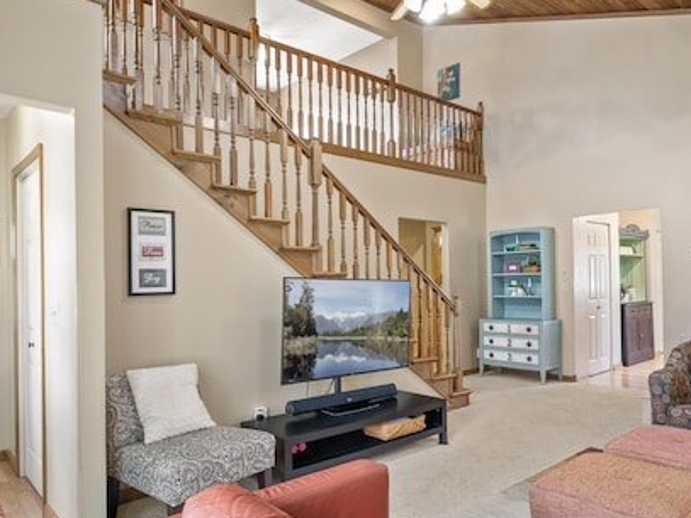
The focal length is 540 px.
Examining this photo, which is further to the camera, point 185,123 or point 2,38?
point 185,123

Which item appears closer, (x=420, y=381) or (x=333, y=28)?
(x=420, y=381)

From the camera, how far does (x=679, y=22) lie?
5851 mm

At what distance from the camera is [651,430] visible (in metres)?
2.75

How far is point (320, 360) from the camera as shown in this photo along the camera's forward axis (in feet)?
12.4

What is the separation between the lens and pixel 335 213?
544cm

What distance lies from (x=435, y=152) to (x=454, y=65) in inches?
66.9

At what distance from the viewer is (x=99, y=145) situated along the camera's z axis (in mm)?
2715

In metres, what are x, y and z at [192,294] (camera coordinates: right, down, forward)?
(-0.98, 0.23, 3.47)

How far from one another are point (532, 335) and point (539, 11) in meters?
3.99

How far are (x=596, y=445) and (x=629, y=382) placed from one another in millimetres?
2878

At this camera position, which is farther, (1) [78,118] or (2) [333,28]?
(2) [333,28]

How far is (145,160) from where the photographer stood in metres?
3.36

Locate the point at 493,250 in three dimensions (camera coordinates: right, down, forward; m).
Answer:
(2.03, -0.11, 7.31)

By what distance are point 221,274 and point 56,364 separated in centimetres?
113

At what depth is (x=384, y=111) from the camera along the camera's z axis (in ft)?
21.2

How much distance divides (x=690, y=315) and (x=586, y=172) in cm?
203

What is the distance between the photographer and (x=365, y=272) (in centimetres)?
452

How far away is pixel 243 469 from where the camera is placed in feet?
9.15

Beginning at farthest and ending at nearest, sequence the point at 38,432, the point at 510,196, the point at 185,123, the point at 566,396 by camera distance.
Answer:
the point at 510,196 → the point at 566,396 → the point at 185,123 → the point at 38,432

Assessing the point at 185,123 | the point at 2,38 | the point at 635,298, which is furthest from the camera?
the point at 635,298

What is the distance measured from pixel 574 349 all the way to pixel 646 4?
3.97 m

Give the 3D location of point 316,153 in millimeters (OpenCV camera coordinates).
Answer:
(-219, -812, 4240)
